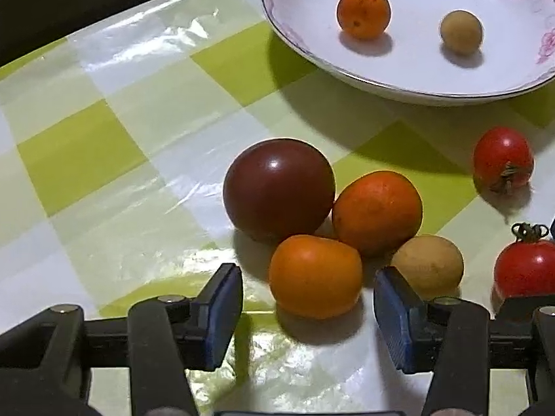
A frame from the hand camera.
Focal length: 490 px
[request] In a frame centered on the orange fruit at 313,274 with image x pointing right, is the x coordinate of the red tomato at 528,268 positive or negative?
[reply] Positive
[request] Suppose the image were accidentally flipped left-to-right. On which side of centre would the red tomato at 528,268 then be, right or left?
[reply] Left
